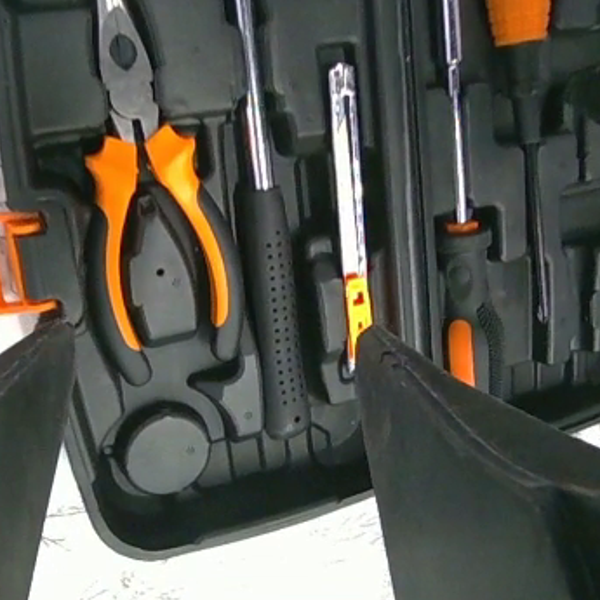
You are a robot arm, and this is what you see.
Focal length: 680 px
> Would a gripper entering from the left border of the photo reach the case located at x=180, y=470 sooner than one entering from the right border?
Yes.
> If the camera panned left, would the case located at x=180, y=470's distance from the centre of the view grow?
No.
